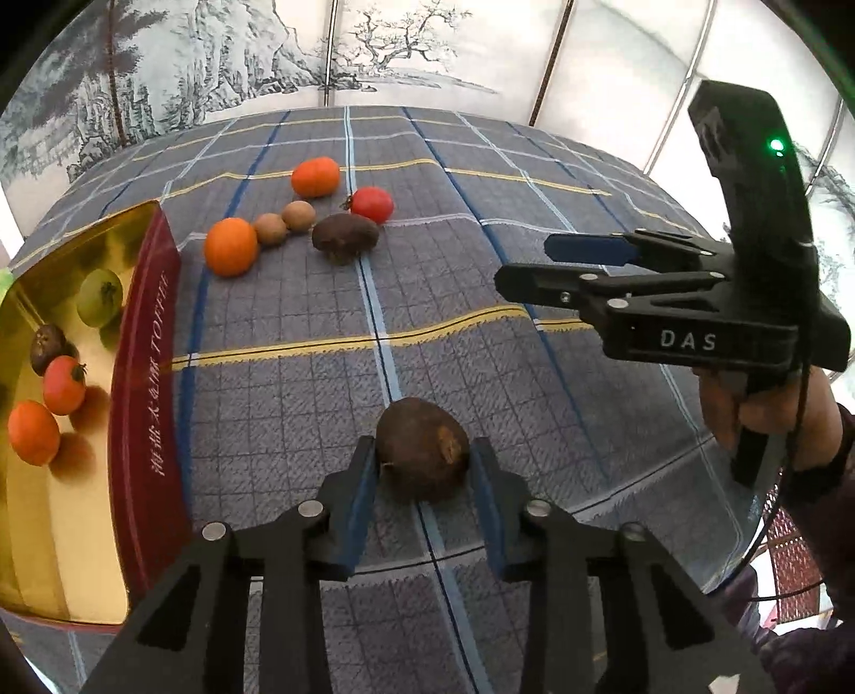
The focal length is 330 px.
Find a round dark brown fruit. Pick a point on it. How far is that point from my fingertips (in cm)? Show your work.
Where the fingertips would meet: pixel (424, 448), depth ≈ 13.1 cm
Round dark brown fruit: pixel (422, 447), depth ≈ 10.7 cm
Ahead = object depth - fingertip depth = 10.7 - 13.1 = -2.4 cm
Right of the fingertips ≈ 0.0 cm
Down from the fingertips ≈ -0.7 cm
Total distance = √(ahead² + right² + down²) = √((-2.4)² + 0.0² + (-0.7)²) = 2.5 cm
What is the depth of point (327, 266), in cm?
19.4
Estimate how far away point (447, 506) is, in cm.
12.4
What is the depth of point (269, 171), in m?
0.265
